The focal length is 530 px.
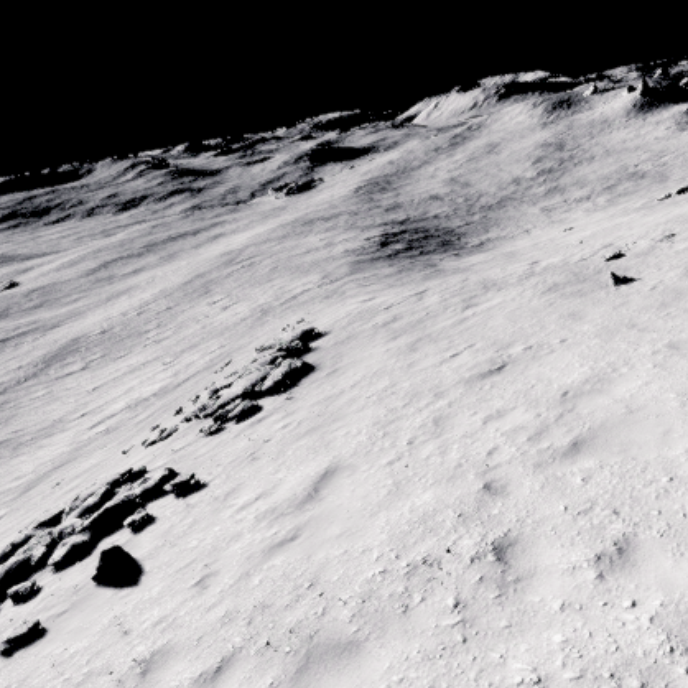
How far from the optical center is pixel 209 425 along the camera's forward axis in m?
14.8

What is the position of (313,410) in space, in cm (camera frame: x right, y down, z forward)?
(-75, 169, 1281)

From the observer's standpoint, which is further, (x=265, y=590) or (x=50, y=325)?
(x=50, y=325)

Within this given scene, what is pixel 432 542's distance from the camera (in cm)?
596

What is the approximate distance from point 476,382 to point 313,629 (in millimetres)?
6631

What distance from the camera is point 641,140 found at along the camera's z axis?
77.2 m

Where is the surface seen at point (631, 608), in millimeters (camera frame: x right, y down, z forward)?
(2360, 2181, 4131)

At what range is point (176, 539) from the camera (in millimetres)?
8967

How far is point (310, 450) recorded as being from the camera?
34.1ft

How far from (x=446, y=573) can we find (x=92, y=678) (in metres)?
4.47

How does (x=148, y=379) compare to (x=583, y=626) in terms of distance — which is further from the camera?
(x=148, y=379)

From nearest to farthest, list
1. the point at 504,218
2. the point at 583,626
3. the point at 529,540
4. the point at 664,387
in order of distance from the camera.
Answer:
the point at 583,626
the point at 529,540
the point at 664,387
the point at 504,218

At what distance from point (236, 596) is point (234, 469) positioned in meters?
4.80

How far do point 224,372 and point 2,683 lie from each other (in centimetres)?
1699

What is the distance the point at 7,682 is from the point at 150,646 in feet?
7.86

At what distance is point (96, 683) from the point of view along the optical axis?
232 inches

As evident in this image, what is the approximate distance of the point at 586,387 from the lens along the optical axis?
8.69m

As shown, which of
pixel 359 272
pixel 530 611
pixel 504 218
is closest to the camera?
pixel 530 611

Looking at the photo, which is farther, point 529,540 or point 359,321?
point 359,321

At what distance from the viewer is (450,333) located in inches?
606

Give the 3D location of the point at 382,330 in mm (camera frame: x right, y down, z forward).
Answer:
(1369, -406, 18733)

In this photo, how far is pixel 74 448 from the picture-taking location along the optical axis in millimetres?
23315

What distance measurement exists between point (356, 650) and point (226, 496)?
5.74 meters
